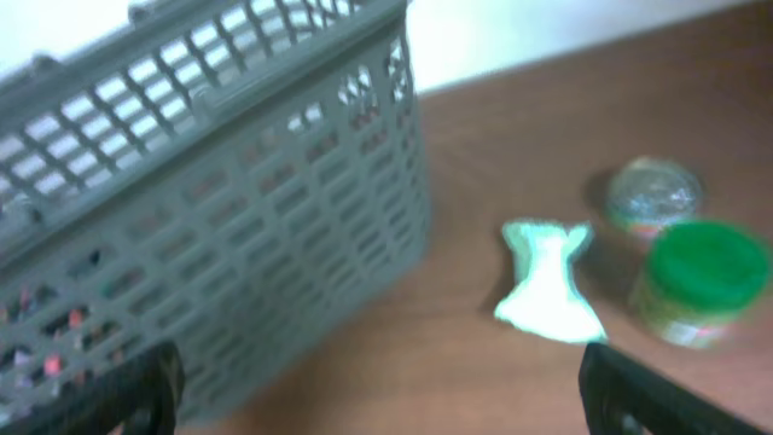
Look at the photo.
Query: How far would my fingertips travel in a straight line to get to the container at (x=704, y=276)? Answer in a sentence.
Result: From the fingertips, the distance to the container at (x=704, y=276) comes to 27.3 cm.
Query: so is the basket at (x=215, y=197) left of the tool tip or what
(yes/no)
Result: Yes.
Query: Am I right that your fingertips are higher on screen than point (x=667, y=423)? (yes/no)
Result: Yes.
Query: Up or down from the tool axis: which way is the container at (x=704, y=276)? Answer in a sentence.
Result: To aim directly at the container at (x=704, y=276), the end effector must shift, in its own frame, down.
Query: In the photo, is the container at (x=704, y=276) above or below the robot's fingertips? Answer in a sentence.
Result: The container at (x=704, y=276) appears above the robot's fingertips in the photo.
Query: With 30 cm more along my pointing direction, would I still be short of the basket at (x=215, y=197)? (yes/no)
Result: No.
